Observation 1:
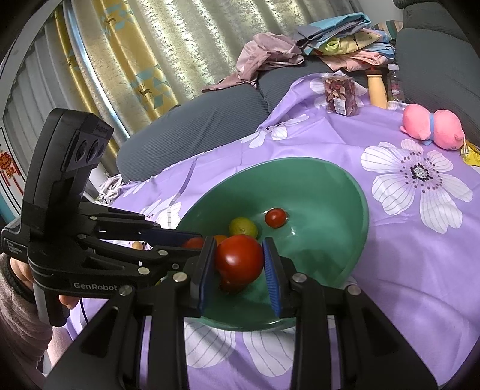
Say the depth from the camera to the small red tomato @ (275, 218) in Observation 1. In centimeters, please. roughly 23.6 cm
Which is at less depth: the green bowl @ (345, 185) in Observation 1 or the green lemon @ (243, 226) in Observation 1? the green bowl
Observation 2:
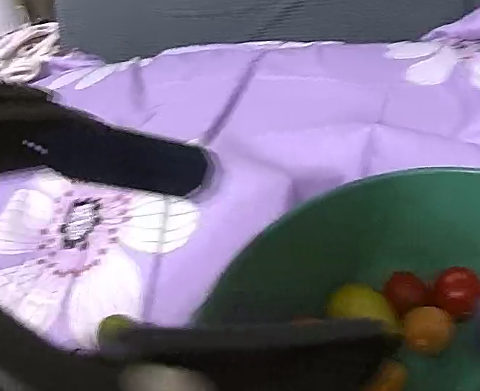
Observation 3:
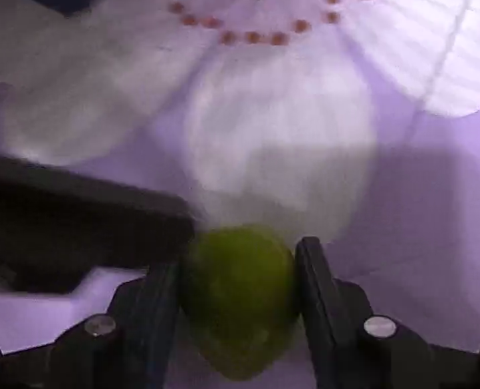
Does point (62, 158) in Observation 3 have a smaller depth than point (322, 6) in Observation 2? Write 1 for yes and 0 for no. 1
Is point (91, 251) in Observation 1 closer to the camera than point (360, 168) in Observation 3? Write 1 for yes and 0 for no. 1
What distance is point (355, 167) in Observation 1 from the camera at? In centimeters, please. roughly 26.5 cm
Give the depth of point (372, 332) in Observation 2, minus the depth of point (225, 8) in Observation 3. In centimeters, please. -9.5 cm
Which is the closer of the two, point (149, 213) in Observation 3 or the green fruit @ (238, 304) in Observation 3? point (149, 213) in Observation 3
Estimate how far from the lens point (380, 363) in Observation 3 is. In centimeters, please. roughly 7.3 cm
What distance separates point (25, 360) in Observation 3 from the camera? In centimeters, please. roughly 7.4 cm
